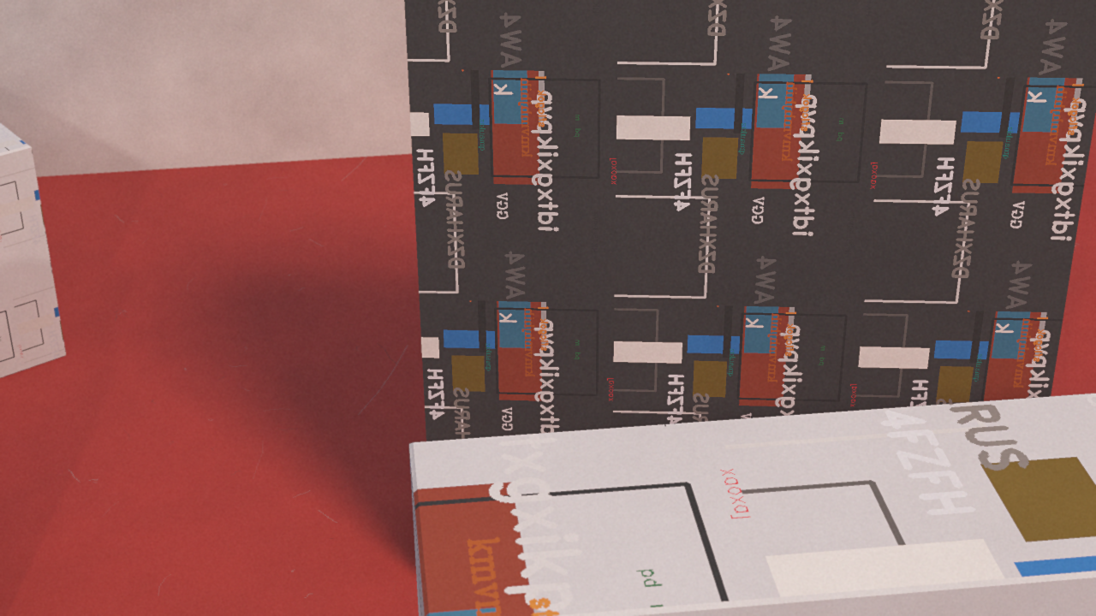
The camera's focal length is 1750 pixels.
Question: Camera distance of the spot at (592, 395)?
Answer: 58.1 centimetres from the camera.

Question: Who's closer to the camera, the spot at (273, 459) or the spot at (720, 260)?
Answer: The spot at (720, 260) is closer to the camera.

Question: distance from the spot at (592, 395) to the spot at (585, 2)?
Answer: My estimate is 13.6 centimetres.

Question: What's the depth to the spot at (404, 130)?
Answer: The camera is 94.5 centimetres from the spot at (404, 130).

